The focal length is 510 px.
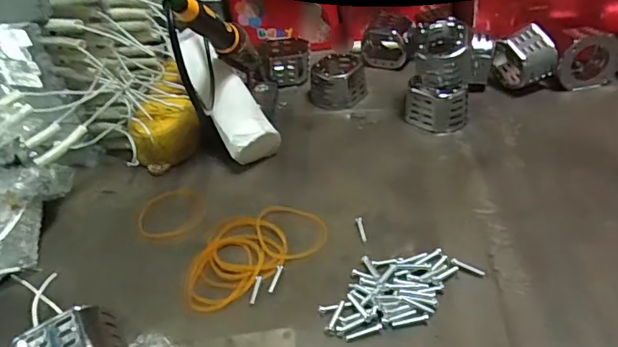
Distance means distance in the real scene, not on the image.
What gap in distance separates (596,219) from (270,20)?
0.428 metres

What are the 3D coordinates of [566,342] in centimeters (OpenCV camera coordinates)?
(14.7, 9.6, 28.7)

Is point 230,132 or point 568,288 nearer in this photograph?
point 568,288

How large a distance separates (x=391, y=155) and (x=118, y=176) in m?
0.246

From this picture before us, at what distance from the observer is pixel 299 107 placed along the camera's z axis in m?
0.526

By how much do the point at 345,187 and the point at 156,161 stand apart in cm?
17.2

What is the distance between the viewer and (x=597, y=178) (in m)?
0.388

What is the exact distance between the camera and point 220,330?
1.032ft

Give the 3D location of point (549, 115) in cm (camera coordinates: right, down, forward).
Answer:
(21.7, -5.3, 45.5)

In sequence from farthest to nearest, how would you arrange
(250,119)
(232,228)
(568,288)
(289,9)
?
(289,9) → (250,119) → (232,228) → (568,288)

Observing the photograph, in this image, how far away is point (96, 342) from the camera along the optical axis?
0.273m

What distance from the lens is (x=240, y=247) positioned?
37.1 centimetres

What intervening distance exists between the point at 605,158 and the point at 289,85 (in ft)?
1.038

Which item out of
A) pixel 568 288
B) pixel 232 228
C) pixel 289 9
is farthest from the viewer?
pixel 289 9

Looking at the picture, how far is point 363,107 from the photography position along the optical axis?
1.697 feet

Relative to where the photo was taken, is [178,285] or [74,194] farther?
[74,194]

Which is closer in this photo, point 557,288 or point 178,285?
point 557,288

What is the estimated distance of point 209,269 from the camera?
14.18 inches

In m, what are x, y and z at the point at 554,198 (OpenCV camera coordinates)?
(0.183, 0.018, 0.377)

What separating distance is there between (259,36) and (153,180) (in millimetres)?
263

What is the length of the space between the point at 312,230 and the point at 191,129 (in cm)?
16.0

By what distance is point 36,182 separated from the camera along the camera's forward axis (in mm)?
382

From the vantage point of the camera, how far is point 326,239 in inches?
14.53
